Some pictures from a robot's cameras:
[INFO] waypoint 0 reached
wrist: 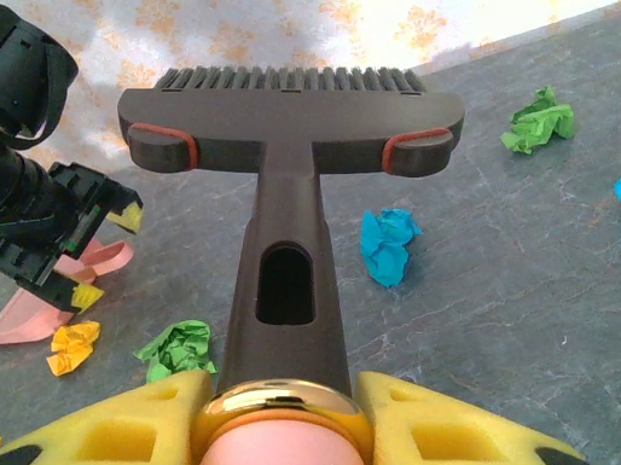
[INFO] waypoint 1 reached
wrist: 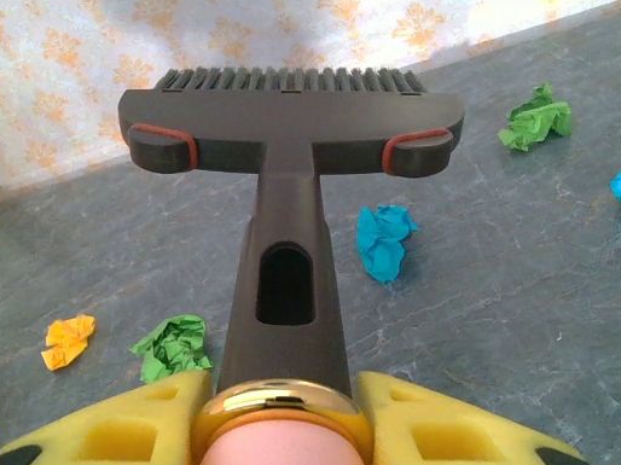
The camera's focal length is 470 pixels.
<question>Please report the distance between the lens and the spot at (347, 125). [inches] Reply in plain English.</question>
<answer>The spot at (347, 125) sits 7.1 in from the camera.</answer>
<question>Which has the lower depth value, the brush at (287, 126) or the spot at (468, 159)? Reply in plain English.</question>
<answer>Comparing how far the brush at (287, 126) and the spot at (468, 159) are from the camera, the nearer is the brush at (287, 126).</answer>
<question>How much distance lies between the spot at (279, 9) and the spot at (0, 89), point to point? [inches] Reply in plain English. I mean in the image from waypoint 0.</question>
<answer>The vector from the spot at (279, 9) to the spot at (0, 89) has a length of 13.7 in.</answer>
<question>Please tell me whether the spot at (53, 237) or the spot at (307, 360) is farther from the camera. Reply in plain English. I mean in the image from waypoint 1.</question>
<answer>Between the spot at (53, 237) and the spot at (307, 360), the more distant from the lens is the spot at (53, 237).</answer>
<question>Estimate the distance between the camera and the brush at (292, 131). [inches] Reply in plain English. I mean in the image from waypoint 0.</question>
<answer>Seen from the camera, the brush at (292, 131) lies at a depth of 6.8 in.</answer>
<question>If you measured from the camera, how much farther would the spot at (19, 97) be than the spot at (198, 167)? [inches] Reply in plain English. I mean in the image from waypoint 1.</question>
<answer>The additional distance from the camera to the spot at (19, 97), beyond the spot at (198, 167), is 18.0 in.</answer>
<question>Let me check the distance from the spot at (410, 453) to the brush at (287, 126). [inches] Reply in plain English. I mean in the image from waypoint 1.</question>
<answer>distance from the spot at (410, 453) to the brush at (287, 126) is roughly 5.2 in</answer>
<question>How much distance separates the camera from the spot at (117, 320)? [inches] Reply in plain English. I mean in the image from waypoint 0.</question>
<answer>The spot at (117, 320) is at a depth of 16.7 in.</answer>
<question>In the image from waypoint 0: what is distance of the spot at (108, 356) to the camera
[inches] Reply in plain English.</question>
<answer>Looking through the camera, the spot at (108, 356) is about 15.6 in away.</answer>
